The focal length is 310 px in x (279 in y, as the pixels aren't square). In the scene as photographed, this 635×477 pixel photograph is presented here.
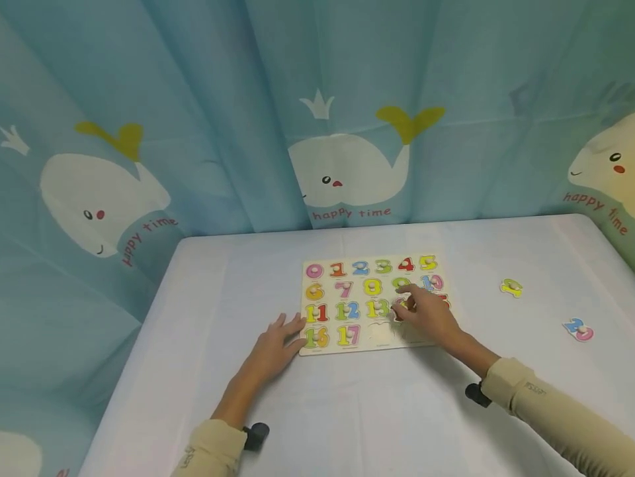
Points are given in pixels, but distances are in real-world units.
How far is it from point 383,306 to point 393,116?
38.0cm

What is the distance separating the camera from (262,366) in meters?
0.47

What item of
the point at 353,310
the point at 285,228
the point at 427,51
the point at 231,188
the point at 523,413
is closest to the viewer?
the point at 523,413

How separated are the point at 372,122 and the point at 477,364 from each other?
17.17 inches

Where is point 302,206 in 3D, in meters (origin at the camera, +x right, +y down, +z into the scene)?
(-0.032, -0.075, 0.682)

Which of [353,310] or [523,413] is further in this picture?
[353,310]

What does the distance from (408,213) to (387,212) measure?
0.174 feet

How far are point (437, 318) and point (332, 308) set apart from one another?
212 millimetres

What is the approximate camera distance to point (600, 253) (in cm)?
59.9

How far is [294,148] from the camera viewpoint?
541 millimetres

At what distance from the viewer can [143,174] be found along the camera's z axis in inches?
25.64

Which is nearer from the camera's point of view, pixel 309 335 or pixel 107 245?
pixel 309 335

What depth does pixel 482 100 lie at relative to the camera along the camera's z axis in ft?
1.55

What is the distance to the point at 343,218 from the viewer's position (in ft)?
2.39

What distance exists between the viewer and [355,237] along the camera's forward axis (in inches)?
28.90

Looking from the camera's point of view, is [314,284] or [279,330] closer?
[279,330]

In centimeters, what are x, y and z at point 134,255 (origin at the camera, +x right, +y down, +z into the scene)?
(-39.1, 4.1, 73.5)

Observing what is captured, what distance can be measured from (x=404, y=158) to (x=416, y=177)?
6.2 centimetres

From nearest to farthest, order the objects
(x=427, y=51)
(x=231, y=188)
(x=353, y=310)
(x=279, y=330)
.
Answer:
1. (x=427, y=51)
2. (x=279, y=330)
3. (x=353, y=310)
4. (x=231, y=188)

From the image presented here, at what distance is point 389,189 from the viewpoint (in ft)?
2.12

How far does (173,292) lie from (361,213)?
424 millimetres

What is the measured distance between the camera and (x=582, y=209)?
0.67m

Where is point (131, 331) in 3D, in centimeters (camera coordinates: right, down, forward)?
(-32.8, 18.4, 61.0)
